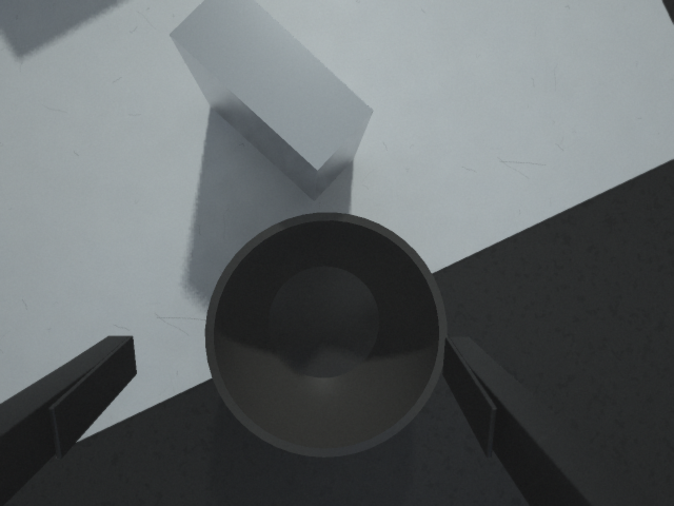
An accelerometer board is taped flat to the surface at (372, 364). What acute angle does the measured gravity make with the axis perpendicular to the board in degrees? ~45 deg
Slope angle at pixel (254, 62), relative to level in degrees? ~0 deg
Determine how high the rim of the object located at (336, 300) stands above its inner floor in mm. ~33 mm
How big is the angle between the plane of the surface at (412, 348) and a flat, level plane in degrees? ~64 deg
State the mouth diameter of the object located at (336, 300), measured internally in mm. ~76 mm
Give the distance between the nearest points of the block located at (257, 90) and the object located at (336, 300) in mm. ~10 mm
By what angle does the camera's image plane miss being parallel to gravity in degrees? ~85 deg
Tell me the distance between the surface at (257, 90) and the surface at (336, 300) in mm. ~87 mm
